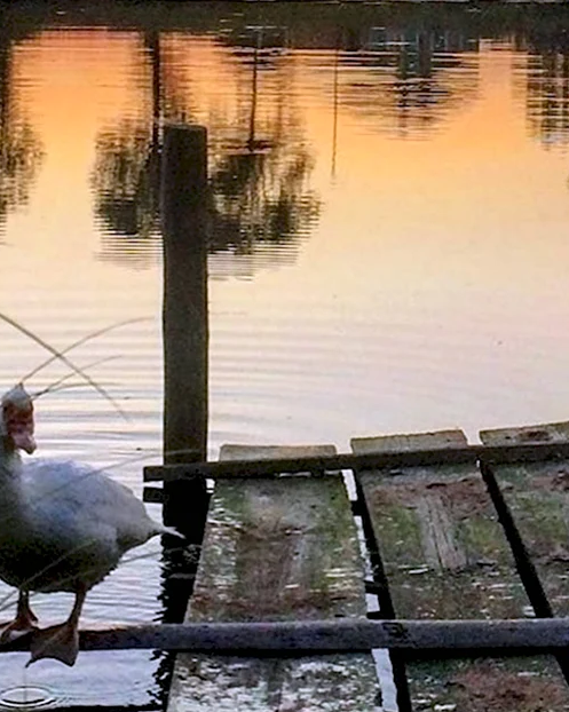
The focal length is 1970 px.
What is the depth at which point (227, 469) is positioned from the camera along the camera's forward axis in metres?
9.18

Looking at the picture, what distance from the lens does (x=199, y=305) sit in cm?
984

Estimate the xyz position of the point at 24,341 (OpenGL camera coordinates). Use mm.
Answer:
(-1771, 97, -13331)

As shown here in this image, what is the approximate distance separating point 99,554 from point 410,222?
44.0 ft

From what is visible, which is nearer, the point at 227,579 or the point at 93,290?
the point at 227,579

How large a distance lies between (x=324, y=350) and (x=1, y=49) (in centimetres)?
3250

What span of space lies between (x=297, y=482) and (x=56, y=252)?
28.6ft

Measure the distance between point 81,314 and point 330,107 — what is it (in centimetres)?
1735

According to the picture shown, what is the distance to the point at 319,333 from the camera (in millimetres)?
14019

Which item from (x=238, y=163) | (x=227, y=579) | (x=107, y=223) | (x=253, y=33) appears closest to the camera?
(x=227, y=579)

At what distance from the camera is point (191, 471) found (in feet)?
30.6

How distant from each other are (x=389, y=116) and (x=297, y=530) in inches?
895

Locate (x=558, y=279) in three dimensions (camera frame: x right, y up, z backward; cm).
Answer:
(233, 65, -1692)

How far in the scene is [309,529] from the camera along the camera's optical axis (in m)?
8.23

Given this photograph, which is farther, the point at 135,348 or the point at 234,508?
the point at 135,348

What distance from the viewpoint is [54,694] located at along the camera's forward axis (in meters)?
7.67

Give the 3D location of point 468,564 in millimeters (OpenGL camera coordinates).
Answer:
(709, -805, -7652)

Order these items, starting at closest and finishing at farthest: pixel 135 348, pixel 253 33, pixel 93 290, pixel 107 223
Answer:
pixel 135 348 < pixel 93 290 < pixel 107 223 < pixel 253 33

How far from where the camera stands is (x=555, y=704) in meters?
6.07

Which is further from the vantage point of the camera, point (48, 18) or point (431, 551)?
point (48, 18)

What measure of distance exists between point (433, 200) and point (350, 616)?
15.0m

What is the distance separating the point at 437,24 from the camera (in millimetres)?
59915

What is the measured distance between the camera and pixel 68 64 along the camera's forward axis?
40.2 m
